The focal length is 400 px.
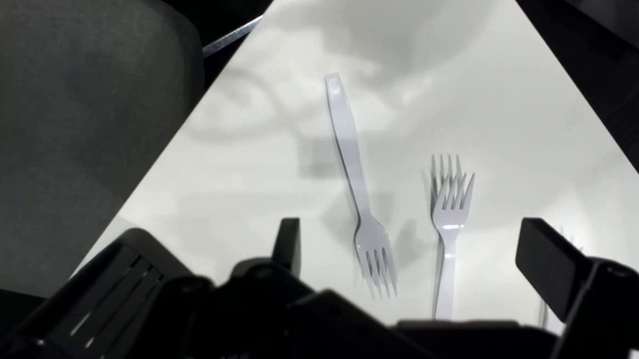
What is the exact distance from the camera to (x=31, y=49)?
20.61 inches

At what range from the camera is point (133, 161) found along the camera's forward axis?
57.4 centimetres

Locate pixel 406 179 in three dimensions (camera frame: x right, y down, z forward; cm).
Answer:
(6.0, 0.0, 27.9)

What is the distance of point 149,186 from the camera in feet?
0.95

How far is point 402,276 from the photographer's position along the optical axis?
1.013ft

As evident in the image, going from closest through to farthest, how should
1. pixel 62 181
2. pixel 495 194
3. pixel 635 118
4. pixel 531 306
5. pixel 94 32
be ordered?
pixel 495 194
pixel 531 306
pixel 94 32
pixel 62 181
pixel 635 118

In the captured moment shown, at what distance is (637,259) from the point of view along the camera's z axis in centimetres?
28.9

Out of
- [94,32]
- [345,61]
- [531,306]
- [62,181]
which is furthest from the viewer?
[62,181]

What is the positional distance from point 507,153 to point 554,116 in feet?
0.12

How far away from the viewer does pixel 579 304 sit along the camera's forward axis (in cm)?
9.1

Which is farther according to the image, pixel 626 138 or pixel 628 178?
pixel 626 138

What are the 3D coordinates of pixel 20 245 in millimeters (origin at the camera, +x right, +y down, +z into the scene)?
(-456, 102, 629)

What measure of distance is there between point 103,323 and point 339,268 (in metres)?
0.16

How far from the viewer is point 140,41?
0.52 metres

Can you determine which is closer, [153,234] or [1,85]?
[153,234]

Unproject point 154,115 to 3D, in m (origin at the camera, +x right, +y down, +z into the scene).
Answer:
(-0.221, -0.086, 0.550)

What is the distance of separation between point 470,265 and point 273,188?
0.16 metres

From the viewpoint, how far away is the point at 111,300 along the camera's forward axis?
9.71 inches

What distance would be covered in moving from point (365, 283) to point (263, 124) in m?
0.15

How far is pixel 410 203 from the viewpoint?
28.5 cm

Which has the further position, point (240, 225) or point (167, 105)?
point (167, 105)

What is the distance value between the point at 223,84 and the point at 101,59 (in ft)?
1.16

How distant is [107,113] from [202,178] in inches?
13.57
